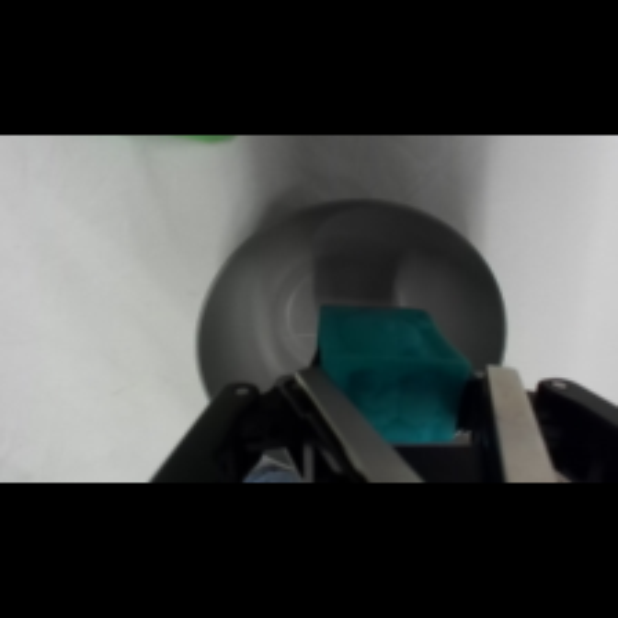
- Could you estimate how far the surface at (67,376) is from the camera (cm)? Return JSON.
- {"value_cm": 25.7}
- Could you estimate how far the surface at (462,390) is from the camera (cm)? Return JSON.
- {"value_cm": 12.0}
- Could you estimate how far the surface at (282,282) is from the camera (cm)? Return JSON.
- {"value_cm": 22.2}
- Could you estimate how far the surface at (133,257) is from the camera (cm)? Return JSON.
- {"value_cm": 22.5}
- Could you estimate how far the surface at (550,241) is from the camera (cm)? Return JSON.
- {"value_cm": 22.0}
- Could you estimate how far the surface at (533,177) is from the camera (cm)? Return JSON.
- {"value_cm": 20.8}
